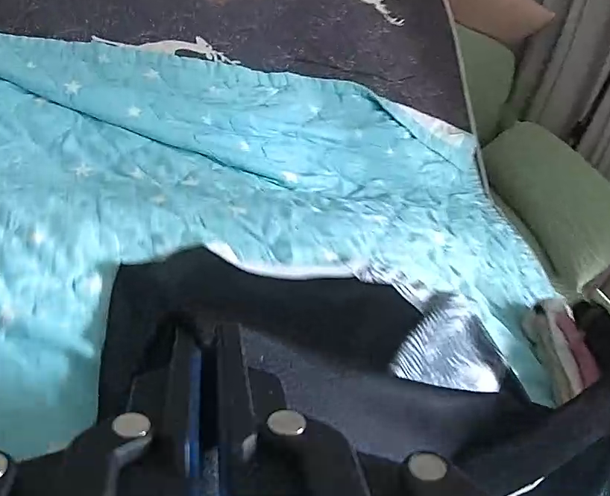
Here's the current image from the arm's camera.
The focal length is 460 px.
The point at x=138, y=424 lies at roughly 7.8 cm from the camera.
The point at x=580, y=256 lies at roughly 103.1 cm from the camera.
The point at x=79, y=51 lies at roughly 71.5 cm from the camera.
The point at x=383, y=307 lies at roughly 50.8 cm from the camera.
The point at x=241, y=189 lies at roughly 69.3 cm from the camera.
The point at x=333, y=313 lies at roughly 47.4 cm from the camera.
